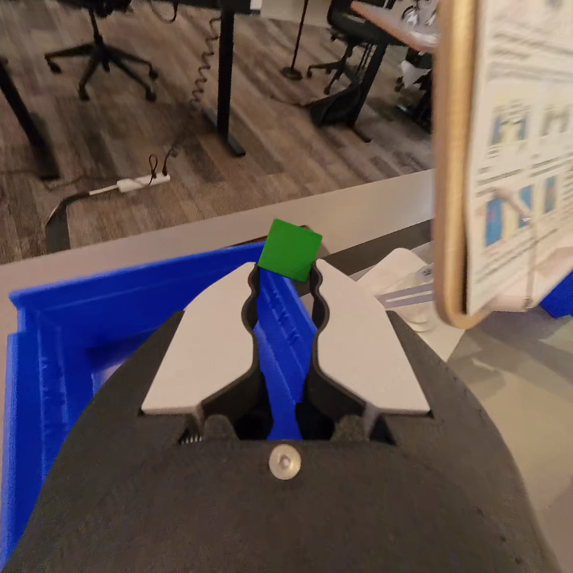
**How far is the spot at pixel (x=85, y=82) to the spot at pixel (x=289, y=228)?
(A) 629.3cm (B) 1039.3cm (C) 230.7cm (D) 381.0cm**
(C) 230.7cm

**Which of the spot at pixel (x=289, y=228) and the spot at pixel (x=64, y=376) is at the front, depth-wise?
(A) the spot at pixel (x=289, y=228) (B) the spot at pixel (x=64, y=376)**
(A) the spot at pixel (x=289, y=228)

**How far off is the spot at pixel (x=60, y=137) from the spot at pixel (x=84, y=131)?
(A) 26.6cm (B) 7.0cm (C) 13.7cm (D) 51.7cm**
(C) 13.7cm

